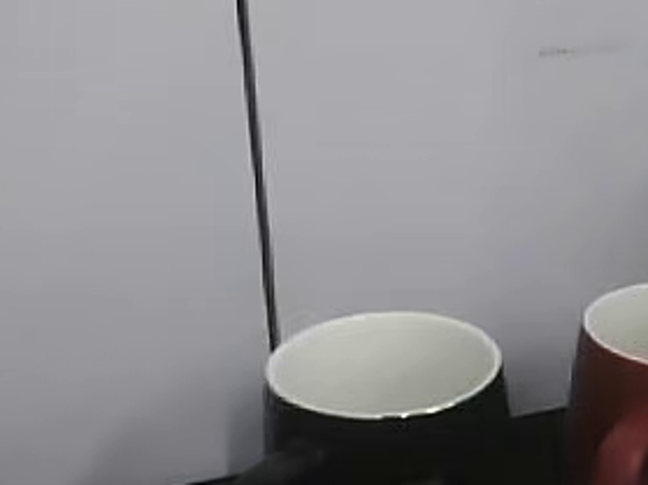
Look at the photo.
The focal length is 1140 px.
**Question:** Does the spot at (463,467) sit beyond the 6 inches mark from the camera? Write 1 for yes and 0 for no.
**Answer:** 1

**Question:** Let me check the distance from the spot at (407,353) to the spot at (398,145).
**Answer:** 4.0 inches

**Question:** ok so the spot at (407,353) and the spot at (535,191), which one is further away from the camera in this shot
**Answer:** the spot at (535,191)

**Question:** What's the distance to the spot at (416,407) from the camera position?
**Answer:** 16.8 inches

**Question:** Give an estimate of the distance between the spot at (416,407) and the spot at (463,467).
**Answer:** 2.4 inches

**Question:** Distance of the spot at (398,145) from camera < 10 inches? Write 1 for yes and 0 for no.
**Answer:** 0

